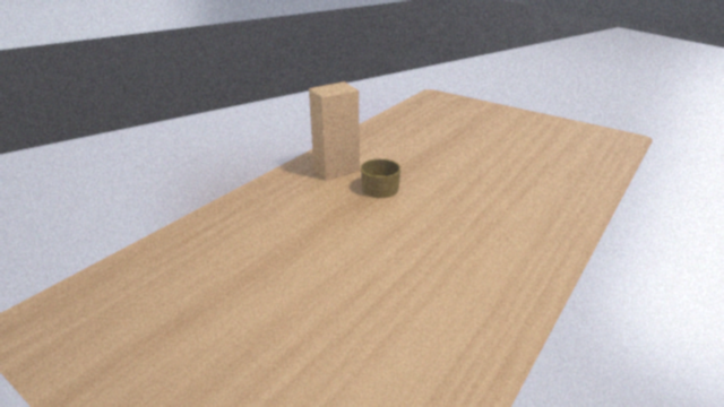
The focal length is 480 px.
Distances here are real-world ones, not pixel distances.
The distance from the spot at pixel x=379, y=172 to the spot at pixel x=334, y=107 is 68 millimetres.
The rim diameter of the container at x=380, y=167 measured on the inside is 31 millimetres.
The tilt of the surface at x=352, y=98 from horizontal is 90 deg.
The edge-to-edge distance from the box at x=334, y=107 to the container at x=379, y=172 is 19 millimetres.
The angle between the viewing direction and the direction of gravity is 58 deg.
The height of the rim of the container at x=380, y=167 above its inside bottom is 15 millimetres.
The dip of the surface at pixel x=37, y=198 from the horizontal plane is 0 deg.
